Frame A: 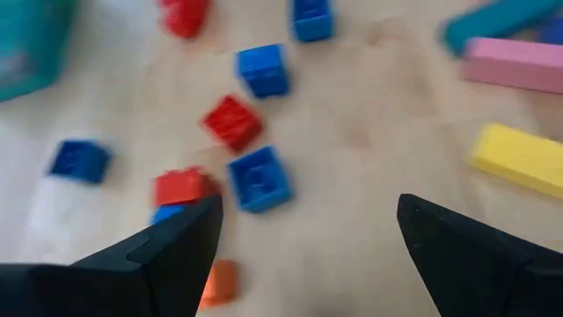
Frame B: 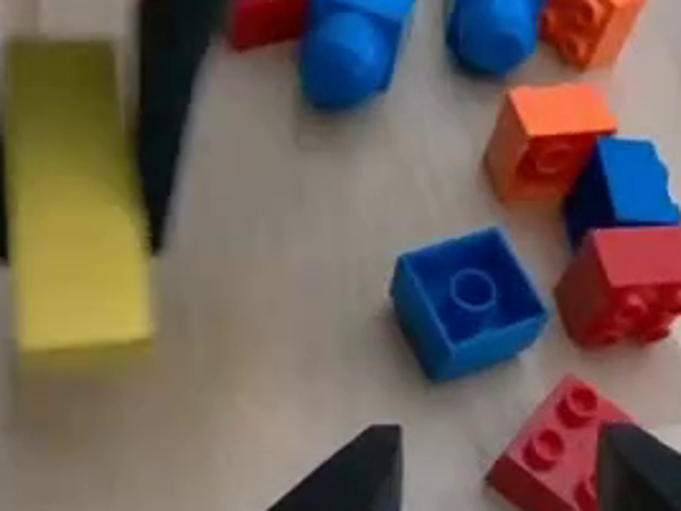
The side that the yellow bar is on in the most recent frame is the left.
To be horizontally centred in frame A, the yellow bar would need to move left.
